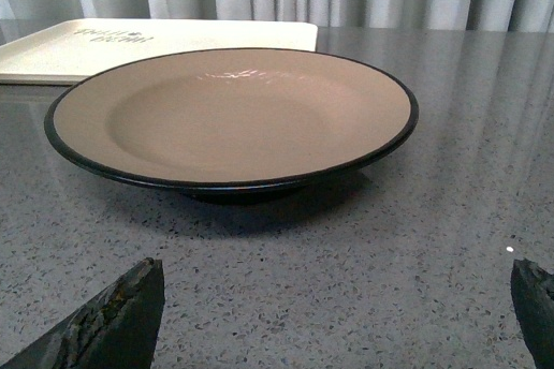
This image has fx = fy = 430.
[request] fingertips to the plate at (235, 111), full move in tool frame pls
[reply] Left: 5.2 centimetres, down: 5.0 centimetres and forward: 22.9 centimetres
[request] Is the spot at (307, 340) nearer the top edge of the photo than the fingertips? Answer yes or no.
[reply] No
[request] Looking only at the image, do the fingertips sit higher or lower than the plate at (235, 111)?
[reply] Lower
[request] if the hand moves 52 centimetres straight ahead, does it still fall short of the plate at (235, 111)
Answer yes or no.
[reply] No
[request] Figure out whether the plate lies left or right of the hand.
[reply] left
